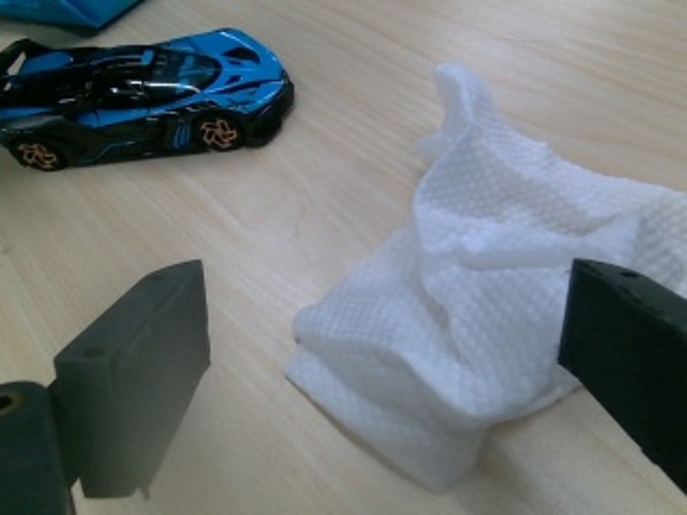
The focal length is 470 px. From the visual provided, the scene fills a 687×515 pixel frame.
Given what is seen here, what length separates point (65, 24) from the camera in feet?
1.037

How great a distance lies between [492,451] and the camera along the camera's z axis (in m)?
0.137

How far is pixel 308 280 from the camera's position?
0.178m

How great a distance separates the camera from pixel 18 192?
0.227 m

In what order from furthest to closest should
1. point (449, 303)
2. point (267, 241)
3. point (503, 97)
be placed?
point (503, 97) > point (267, 241) > point (449, 303)

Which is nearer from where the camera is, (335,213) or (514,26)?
(335,213)

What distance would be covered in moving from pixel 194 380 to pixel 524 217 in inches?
5.26

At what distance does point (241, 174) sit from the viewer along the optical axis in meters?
0.215

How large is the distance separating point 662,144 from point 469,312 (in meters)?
0.131

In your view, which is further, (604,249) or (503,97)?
(503,97)

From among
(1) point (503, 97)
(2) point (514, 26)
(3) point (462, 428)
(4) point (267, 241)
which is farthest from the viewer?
(2) point (514, 26)

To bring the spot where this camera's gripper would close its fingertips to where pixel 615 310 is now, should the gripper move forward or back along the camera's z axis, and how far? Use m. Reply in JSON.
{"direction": "back", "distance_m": 0.032}

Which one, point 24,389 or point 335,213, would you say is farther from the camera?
point 335,213

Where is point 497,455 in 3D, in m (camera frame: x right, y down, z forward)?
(0.045, 0.058, 0.137)

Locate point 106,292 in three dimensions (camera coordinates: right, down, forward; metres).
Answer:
(-0.095, 0.014, 0.186)

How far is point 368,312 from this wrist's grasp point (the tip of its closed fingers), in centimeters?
3.6

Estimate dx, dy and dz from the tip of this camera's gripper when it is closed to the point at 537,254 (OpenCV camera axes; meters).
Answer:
(0.046, -0.007, 0.018)

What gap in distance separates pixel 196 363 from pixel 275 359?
70mm

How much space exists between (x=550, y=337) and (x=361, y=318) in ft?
0.191

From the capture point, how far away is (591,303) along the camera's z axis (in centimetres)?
8.7

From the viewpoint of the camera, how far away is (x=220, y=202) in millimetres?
207

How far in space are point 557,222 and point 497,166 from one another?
0.105 ft

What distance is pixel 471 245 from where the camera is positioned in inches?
5.67

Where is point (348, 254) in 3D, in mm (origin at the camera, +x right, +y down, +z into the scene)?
(2, -1, 183)

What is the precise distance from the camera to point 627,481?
12.9 cm

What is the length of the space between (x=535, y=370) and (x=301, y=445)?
0.251ft

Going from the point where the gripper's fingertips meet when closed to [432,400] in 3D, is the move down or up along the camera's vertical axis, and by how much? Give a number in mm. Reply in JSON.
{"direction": "down", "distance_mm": 29}
